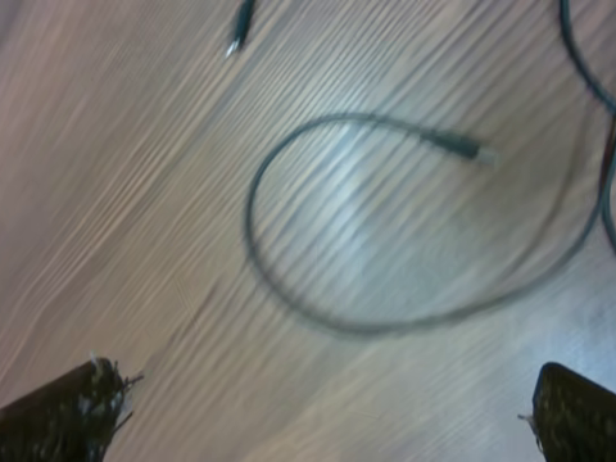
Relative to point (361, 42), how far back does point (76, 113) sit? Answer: 67 millimetres.
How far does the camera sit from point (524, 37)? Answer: 242 millimetres.
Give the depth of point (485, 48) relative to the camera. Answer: 249 millimetres.
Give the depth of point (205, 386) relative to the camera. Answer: 358 millimetres.
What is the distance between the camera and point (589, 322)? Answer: 266 millimetres.
